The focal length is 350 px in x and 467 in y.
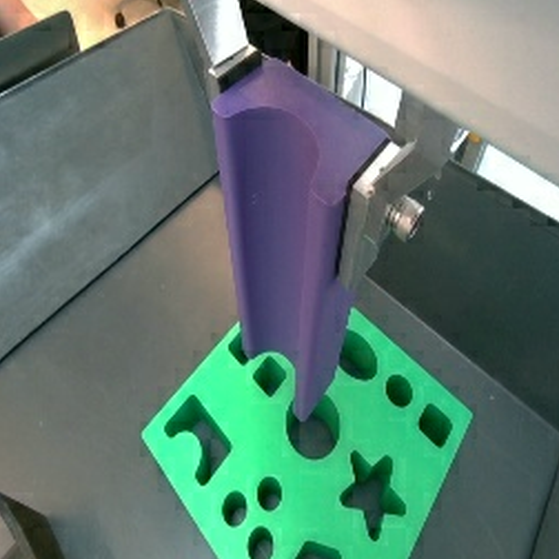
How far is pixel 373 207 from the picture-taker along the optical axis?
101 mm

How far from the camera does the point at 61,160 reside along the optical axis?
1.504ft

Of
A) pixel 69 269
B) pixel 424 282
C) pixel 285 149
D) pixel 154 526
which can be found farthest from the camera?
pixel 69 269

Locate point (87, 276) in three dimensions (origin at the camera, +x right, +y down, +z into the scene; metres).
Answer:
(-0.263, -0.003, 0.468)

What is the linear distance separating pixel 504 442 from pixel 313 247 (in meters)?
0.366

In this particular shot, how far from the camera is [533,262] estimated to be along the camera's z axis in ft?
1.057

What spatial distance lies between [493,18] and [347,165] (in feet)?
0.162

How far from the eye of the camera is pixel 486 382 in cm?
39.7

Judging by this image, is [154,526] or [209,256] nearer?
[154,526]

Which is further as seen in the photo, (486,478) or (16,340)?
(16,340)

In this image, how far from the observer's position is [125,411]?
0.387m

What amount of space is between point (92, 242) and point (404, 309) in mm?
427

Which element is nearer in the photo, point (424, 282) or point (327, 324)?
point (327, 324)

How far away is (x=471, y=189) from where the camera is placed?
334 mm

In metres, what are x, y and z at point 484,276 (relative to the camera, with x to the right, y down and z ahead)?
(0.213, -0.003, 0.359)

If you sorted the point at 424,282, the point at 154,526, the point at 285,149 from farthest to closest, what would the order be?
the point at 424,282
the point at 154,526
the point at 285,149

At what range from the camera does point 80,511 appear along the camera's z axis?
340 mm

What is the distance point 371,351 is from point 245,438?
14.8cm

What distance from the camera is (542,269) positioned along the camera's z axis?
319 mm

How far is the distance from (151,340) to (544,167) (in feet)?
1.396

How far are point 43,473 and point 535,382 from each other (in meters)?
0.524

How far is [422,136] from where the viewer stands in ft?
0.288

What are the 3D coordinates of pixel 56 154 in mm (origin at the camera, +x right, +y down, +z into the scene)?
(-299, -126, 456)
